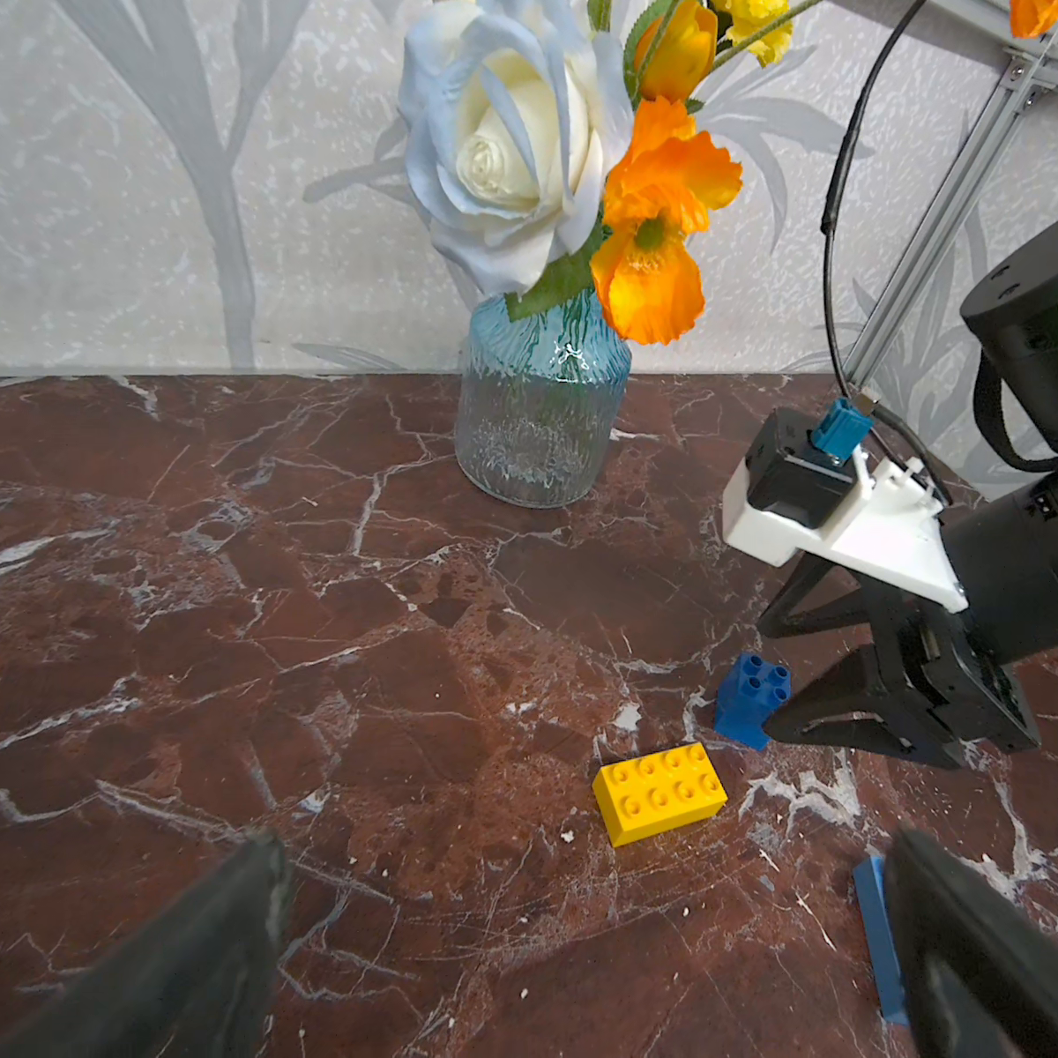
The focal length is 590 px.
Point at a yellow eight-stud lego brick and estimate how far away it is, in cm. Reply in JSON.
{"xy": [660, 791], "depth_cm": 30.8}
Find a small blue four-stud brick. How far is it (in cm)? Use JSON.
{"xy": [748, 698], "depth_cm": 34.5}
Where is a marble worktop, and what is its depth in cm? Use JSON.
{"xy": [109, 641], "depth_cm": 31.0}
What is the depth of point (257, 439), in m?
0.446
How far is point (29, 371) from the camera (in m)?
0.436
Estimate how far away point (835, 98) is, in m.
0.628
